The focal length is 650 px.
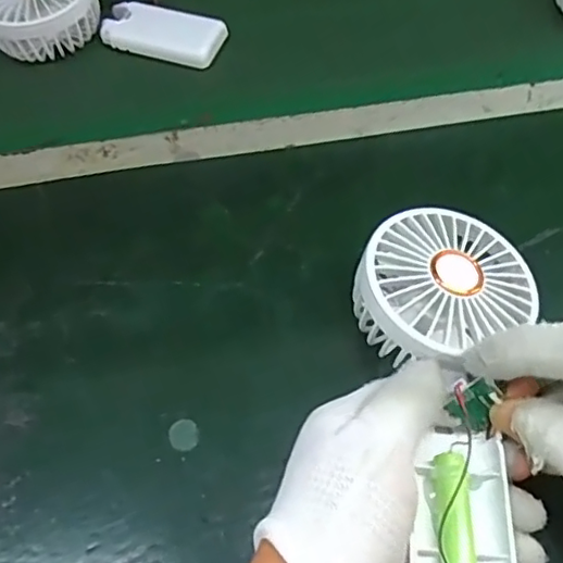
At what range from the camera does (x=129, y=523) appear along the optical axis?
32.3 centimetres

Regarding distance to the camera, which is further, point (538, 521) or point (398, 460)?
point (538, 521)

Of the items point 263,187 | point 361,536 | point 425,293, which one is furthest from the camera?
point 263,187

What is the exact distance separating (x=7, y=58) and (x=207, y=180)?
0.21 m

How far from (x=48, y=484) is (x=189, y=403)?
82 millimetres

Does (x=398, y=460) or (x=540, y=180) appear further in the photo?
(x=540, y=180)

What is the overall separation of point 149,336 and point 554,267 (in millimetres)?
233

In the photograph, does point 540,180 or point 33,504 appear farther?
point 540,180

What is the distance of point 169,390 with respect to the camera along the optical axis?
1.152 feet

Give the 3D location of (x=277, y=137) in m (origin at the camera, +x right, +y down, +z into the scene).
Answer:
(-0.003, -0.096, 0.433)

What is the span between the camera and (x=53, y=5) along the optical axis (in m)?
0.48

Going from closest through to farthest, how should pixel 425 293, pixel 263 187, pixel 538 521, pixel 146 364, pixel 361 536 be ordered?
pixel 361 536
pixel 538 521
pixel 425 293
pixel 146 364
pixel 263 187

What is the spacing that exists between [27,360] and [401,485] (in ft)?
0.74

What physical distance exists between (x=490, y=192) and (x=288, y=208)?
4.87 inches

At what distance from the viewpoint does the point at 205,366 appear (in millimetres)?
357

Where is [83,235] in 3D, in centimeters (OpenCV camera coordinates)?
(-12.3, -2.9, 40.4)

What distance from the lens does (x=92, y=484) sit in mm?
333

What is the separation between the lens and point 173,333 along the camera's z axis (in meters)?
0.37

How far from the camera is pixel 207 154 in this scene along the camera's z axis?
428 mm

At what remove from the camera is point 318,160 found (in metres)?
0.41

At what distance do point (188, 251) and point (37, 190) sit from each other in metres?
0.11

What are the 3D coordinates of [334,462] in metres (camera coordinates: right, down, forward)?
(0.020, 0.069, 0.247)

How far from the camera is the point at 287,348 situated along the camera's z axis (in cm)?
36.2
